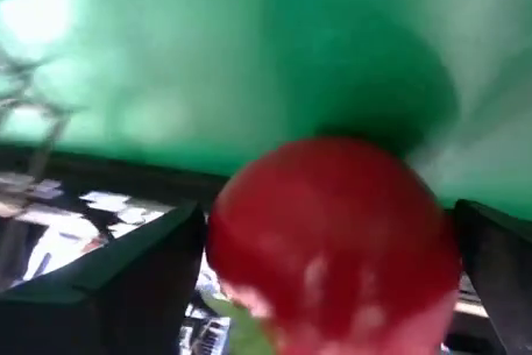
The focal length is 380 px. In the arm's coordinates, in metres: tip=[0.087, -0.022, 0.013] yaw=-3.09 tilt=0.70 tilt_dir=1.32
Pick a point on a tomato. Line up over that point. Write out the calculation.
Tomato: pixel (328, 245)
Spot straight below the gripper: (350, 131)
Error right in the picture ≈ 0.001 m
Error up in the picture ≈ 0.021 m, ignoring height (the point only appears below the landing spot because of the viewpoint)
Picture right, in the arm's axes = (cos(yaw), sin(yaw)) = (cos(-3.09), sin(-3.09)) = (-0.999, -0.052)
Picture up, in the arm's axes = (-sin(yaw), cos(yaw)) = (0.052, -0.999)
Move = error right * picture right + error up * picture up = 0.001 * (-0.999, -0.052) + 0.021 * (0.052, -0.999) = (0.000, -0.021) m
New position = tip + move = (0.087, -0.022) + (0.000, -0.021) = (0.087, -0.043) m
Length of the move = sqrt(0.000^2 + (-0.021)^2) = 0.021 m
Lined up before the move (within 0.02 m)? 0.021 >= 0.02, so no
